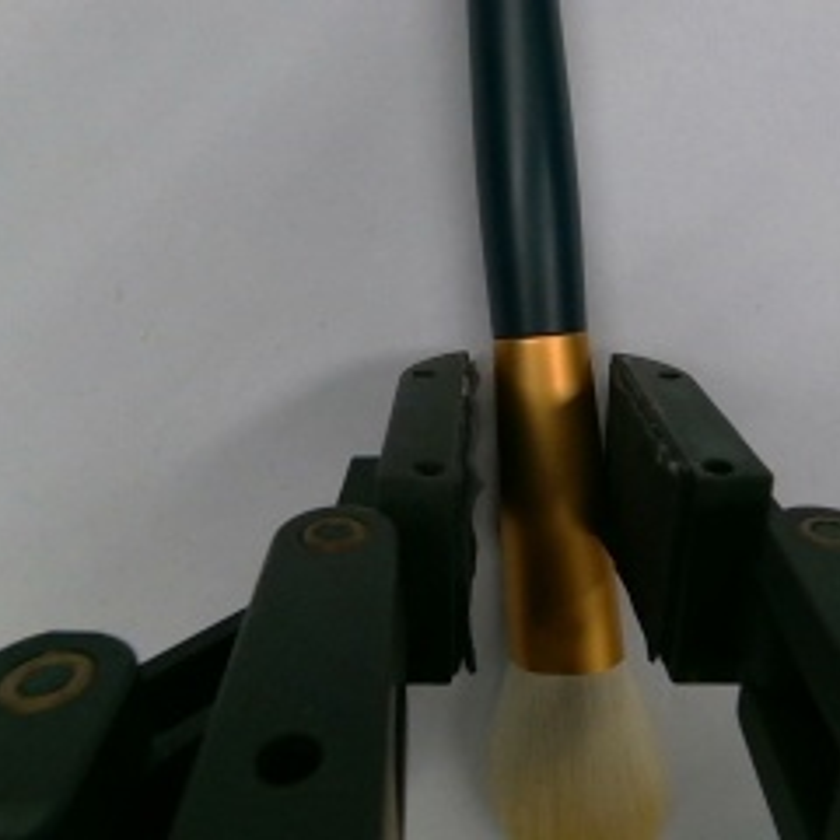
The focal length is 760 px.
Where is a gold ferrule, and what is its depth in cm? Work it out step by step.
Pixel: (558, 568)
Opposite edges: (533, 337), (569, 675)
Apparent size = √((569 - 533)² + (675 - 337)²) = 340 px
Actual size ≈ 4.2 cm
Depth = focal length · actual size / apparent size = 760 · 4.2 / 340 = 9.4 cm
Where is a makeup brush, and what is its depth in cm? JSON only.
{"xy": [575, 757], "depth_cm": 9.4}
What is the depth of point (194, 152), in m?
0.102
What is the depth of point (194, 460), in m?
0.109
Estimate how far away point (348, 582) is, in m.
0.064
